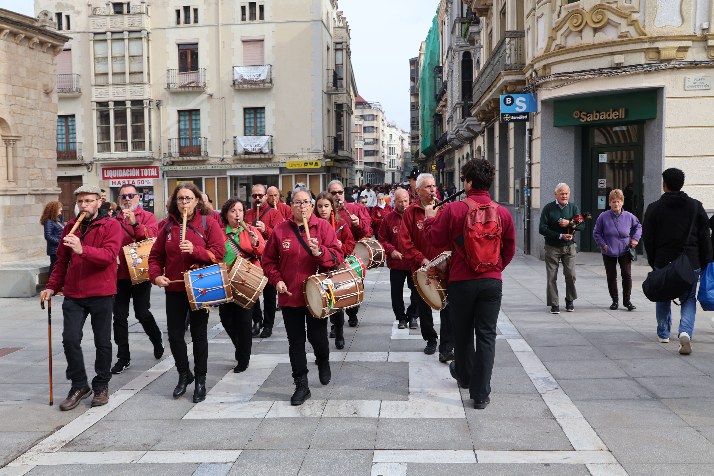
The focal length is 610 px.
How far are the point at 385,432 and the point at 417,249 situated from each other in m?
2.36

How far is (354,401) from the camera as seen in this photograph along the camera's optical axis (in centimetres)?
526

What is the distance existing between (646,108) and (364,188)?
18.6 meters

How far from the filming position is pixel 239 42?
3547 centimetres

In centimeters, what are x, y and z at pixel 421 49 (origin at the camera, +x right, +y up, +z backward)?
(779, 2286, -7350)

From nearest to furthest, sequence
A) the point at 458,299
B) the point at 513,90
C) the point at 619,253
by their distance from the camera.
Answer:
the point at 458,299 → the point at 619,253 → the point at 513,90

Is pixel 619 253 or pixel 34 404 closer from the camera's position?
pixel 34 404

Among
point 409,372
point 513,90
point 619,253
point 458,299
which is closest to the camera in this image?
point 458,299

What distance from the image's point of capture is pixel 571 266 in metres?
8.84

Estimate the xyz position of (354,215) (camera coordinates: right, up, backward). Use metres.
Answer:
(-0.03, 0.30, -8.09)

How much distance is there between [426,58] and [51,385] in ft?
171

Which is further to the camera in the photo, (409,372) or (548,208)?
(548,208)

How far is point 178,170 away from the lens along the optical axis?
117 feet

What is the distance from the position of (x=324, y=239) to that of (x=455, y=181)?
37.2 m

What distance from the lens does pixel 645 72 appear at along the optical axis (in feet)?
40.2

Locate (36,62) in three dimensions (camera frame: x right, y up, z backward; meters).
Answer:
(-7.22, 3.96, -13.68)

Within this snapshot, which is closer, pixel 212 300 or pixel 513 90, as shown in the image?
pixel 212 300

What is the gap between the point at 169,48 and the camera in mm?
35781

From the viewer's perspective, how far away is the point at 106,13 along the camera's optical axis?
116ft

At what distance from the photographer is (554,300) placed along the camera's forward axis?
8680mm

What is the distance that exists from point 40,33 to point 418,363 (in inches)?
473

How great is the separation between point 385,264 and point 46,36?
31.6 feet

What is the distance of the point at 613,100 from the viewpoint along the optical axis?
1323 centimetres
